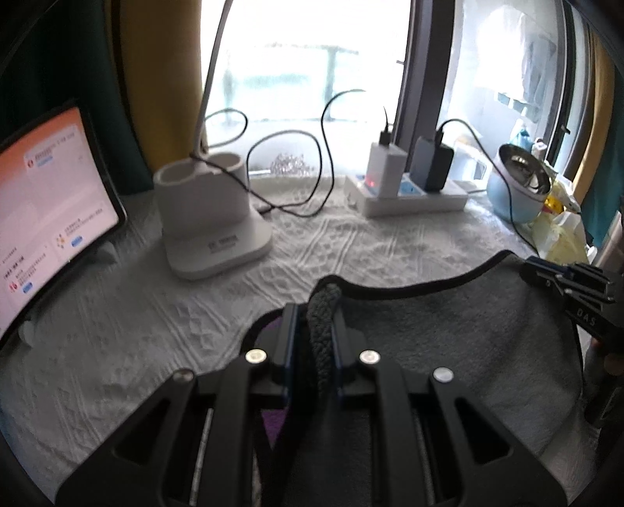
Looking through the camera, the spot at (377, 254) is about 22.6 centimeters away.
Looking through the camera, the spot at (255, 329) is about 15.6 centimeters away.
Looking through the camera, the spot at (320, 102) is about 35.5 centimeters away.
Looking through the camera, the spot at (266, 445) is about 9.6 centimeters away.
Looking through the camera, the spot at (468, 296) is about 17.6 centimeters away.
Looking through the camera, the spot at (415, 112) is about 37.3 centimeters away.
